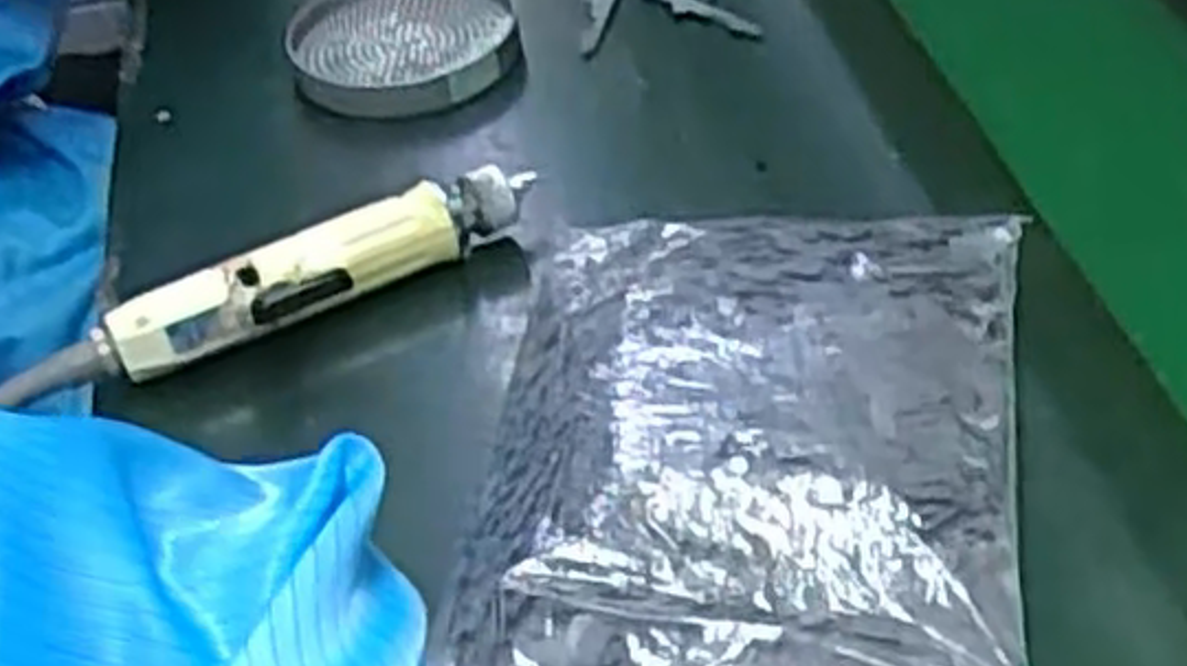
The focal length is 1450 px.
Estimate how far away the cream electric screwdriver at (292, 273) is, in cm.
57.9
